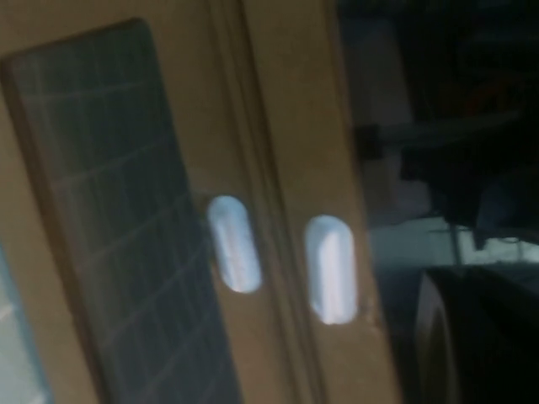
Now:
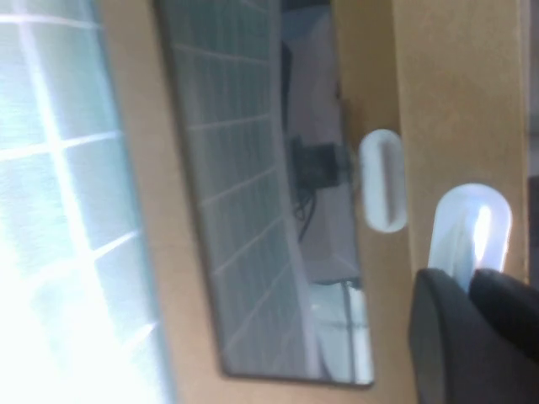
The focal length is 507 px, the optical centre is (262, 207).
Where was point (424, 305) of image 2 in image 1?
on the gripper
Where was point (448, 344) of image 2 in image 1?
on the gripper
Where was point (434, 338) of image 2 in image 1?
on the gripper
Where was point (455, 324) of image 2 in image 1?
on the gripper
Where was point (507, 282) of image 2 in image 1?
on the gripper
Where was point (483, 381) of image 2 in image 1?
on the gripper
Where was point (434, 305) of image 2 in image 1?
on the gripper
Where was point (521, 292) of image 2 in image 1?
on the gripper
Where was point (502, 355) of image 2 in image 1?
on the gripper
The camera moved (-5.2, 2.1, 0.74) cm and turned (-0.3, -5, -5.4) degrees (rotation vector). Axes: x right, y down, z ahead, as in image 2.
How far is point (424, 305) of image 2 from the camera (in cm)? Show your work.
Same point in image 1: it moves with the camera, so can't triangulate
Depth by eye ~ 9.9 cm
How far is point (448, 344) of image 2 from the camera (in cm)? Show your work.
Same point in image 1: it moves with the camera, so can't triangulate
Depth by eye ~ 8.0 cm
